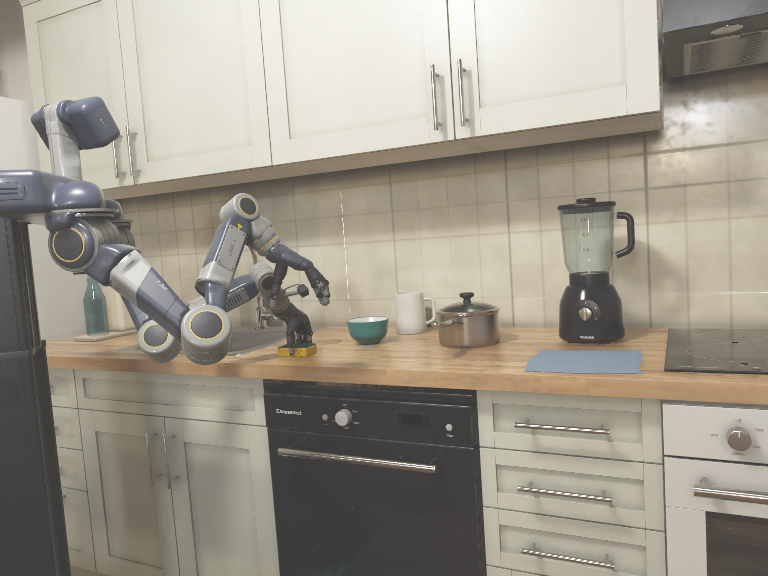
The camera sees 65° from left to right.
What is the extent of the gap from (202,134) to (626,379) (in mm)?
1507

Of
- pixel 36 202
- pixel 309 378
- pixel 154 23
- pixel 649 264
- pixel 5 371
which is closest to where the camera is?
pixel 36 202

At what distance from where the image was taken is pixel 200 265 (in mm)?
2474

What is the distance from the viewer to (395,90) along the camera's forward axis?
1679 mm

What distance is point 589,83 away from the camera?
145.8 centimetres

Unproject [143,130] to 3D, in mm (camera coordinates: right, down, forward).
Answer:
(-835, -547, 2096)

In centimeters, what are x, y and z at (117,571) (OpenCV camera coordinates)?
(-89.1, 94.8, 201.8)

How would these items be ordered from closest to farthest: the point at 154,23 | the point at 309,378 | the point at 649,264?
the point at 309,378 → the point at 649,264 → the point at 154,23

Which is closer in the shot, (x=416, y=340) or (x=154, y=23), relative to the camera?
(x=416, y=340)

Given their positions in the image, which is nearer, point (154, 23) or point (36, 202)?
point (36, 202)

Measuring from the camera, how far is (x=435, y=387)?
4.571 feet

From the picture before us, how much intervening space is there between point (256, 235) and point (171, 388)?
0.783m

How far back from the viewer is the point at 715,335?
1.548m

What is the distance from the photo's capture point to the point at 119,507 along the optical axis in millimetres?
1992

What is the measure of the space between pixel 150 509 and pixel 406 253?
117.3cm

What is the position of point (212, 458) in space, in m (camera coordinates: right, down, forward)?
(-0.508, 0.505, 1.787)

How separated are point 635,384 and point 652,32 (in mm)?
805

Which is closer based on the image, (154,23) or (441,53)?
(441,53)

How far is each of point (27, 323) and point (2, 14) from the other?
7.634 feet

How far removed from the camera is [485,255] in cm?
194.2

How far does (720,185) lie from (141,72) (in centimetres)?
186.4

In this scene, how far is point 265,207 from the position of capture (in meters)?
2.301

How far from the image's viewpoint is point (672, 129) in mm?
1671
